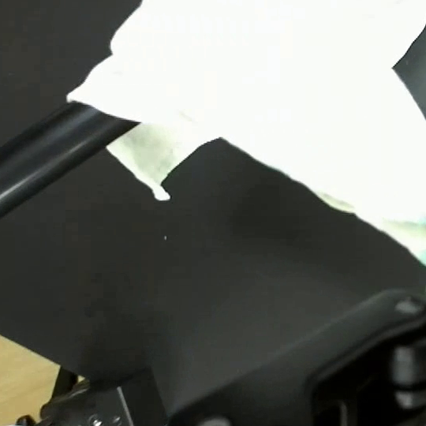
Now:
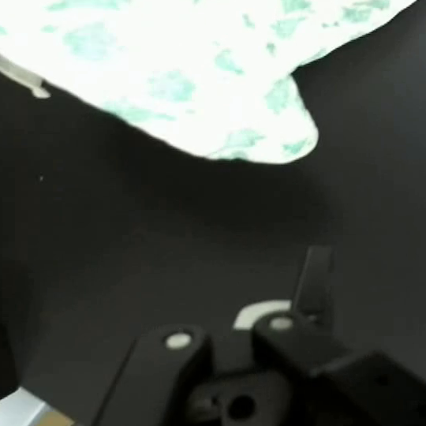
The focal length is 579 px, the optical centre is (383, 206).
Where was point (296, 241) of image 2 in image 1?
[386, 258]
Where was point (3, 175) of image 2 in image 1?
[132, 240]
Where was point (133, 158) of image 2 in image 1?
[238, 208]
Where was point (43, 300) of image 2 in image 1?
[179, 342]
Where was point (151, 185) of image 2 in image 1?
[256, 229]
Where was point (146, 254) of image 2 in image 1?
[259, 289]
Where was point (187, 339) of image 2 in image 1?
on the gripper
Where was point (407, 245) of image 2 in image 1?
out of view
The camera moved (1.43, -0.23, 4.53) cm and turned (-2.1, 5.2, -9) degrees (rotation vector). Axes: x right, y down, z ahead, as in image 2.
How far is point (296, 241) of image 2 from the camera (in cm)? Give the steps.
Same point in image 1: (386, 258)
Lens distortion: small
Without the rotation = (386, 258) rotated by (2.1, -5.2, 9) degrees = (327, 233)
Shift in x = 327 − 296 = 31 px
Pixels from centre = 327 − 383 = -56 px
Depth = (focal length × move right − pixels from centre × move ahead) ÷ shift = (579 × 1.43 − (-56) × 4.53) ÷ 31 = (827.97 − (-253.68)) ÷ 31 = 1081.65 ÷ 31 = 34.9 cm
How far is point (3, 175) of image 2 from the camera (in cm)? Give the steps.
Same point in image 1: (132, 240)
Lens distortion: small
Without the rotation = (132, 240) rotated by (2.1, -5.2, 9) degrees = (66, 174)
Shift in x = 66 − 3 = 63 px
Pixels from centre = 66 − 383 = -317 px
Depth = (focal length × move right − pixels from centre × move ahead) ÷ shift = (579 × 1.43 − (-317) × 4.53) ÷ 63 = (827.97 − (-1436.01)) ÷ 63 = 2263.98 ÷ 63 = 35.9 cm
